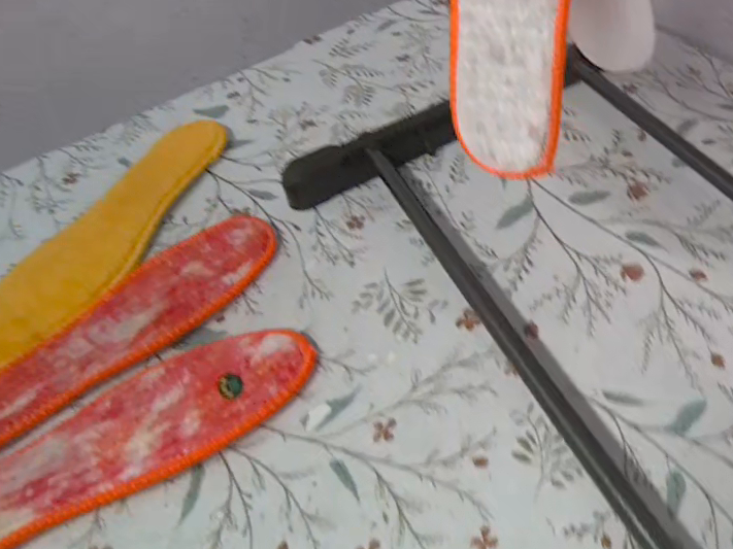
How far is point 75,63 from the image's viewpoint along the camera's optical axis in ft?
2.45

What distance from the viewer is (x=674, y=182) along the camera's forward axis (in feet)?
1.51

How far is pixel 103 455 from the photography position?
1.427 feet

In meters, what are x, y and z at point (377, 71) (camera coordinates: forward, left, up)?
(0.663, -0.015, 0.178)

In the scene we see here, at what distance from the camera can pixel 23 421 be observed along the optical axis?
47.3 centimetres

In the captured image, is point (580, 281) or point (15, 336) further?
point (15, 336)

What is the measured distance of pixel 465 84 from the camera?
0.31 meters

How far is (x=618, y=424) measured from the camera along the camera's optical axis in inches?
13.95

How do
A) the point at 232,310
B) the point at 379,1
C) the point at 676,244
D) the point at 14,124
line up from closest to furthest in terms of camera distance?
the point at 676,244
the point at 232,310
the point at 14,124
the point at 379,1

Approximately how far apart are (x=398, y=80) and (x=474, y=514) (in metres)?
0.40

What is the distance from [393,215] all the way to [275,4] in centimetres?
37.4

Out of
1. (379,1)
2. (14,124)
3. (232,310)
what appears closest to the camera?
(232,310)

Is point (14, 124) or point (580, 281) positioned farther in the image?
point (14, 124)

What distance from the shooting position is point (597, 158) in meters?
0.50

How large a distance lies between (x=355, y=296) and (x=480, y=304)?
0.318ft

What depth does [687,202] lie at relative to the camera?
445 millimetres

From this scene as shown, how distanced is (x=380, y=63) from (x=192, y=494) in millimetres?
404

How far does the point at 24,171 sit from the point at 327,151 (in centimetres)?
27.2

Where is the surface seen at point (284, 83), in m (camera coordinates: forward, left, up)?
(0.684, 0.067, 0.167)

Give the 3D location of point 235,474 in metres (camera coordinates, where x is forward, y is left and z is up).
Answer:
(0.412, 0.060, -0.096)

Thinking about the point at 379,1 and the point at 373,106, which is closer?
the point at 373,106

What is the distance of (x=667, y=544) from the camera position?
29.2 centimetres

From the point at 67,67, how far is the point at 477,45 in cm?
55.5
